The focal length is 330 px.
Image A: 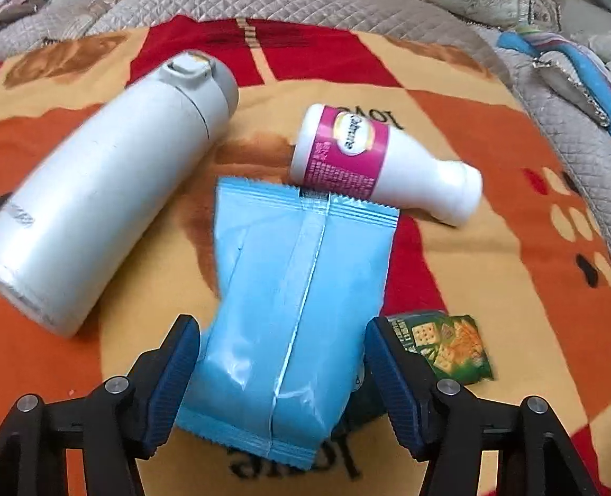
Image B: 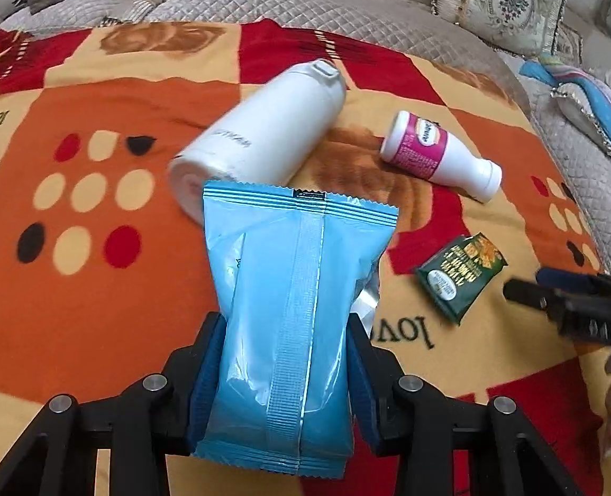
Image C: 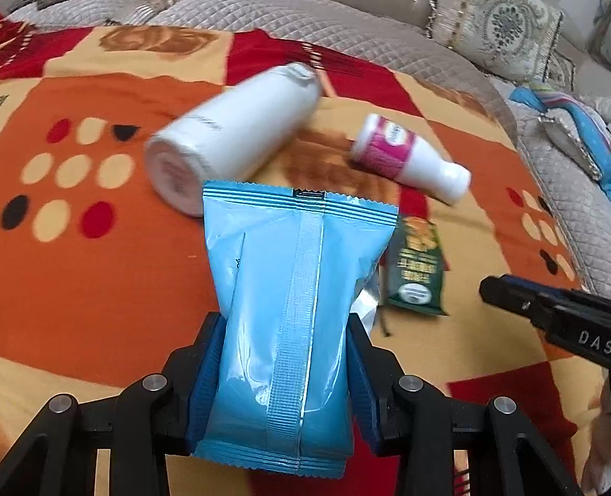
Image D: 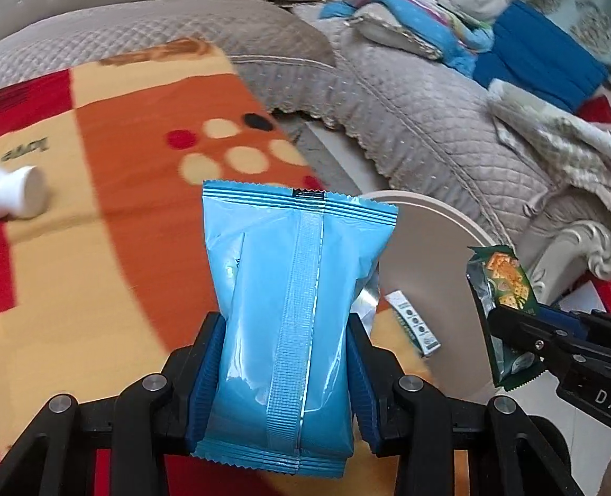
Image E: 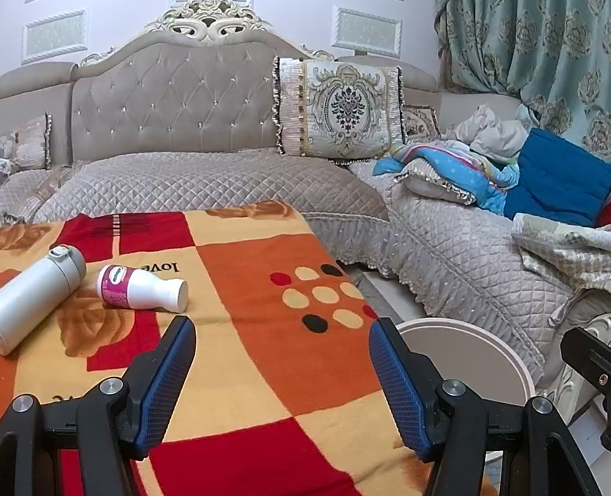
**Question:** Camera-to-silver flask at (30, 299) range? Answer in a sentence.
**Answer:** The distance between the lens and the silver flask at (30, 299) is 26.4 centimeters.

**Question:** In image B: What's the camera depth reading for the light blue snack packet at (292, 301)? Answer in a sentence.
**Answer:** The camera is separated from the light blue snack packet at (292, 301) by 11.0 centimeters.

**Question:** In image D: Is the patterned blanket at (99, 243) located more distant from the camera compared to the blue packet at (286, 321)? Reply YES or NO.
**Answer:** YES

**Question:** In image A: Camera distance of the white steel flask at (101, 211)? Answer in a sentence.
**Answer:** The camera depth at the white steel flask at (101, 211) is 11.2 centimeters.

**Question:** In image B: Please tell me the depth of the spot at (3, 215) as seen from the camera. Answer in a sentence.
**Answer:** The spot at (3, 215) appears at a camera distance of 17.9 centimeters.

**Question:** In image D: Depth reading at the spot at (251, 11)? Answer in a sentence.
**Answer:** Looking through the camera, the spot at (251, 11) is about 85.5 centimeters away.

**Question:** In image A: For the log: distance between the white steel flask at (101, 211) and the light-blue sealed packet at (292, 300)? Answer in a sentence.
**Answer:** Between the white steel flask at (101, 211) and the light-blue sealed packet at (292, 300), the distance is 8.4 centimeters.

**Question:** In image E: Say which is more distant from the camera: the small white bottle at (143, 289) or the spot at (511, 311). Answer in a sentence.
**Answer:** As for the small white bottle at (143, 289) and the spot at (511, 311), the farther away is the spot at (511, 311).

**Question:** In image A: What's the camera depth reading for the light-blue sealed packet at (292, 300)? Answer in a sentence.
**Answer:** Relative to the camera, the light-blue sealed packet at (292, 300) sits at a depth of 12.2 centimeters.

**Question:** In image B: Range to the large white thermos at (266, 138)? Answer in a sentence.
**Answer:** The large white thermos at (266, 138) has a depth from the camera of 18.2 centimeters.

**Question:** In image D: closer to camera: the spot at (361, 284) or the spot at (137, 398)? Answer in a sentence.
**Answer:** Between the spot at (361, 284) and the spot at (137, 398), the one more in the foreground is the spot at (137, 398).

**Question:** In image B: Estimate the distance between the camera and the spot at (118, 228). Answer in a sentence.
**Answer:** The spot at (118, 228) sits 19.7 centimeters from the camera.

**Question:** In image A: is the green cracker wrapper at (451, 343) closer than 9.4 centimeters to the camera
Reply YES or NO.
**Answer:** NO

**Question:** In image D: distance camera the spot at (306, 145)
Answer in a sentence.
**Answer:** Judging by eye, the spot at (306, 145) is 108.6 centimeters from the camera.

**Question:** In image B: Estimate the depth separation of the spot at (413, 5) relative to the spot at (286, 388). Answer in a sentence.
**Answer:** Along the depth axis, the spot at (413, 5) lies beyond the spot at (286, 388) by 94.5 centimeters.

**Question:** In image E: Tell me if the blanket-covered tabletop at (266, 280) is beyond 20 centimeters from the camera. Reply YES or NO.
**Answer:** YES

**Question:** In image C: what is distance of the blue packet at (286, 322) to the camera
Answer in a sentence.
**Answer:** The blue packet at (286, 322) sits 10.4 centimeters from the camera.

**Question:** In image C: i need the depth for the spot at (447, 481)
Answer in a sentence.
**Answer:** The camera's distance to the spot at (447, 481) comes out to 4.8 centimeters.

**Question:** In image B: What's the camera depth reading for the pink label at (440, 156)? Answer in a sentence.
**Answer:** The distance from the camera to the pink label at (440, 156) is 24.1 centimeters.

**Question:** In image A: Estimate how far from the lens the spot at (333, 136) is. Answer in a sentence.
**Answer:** The range from the camera to the spot at (333, 136) is 15.7 centimeters.

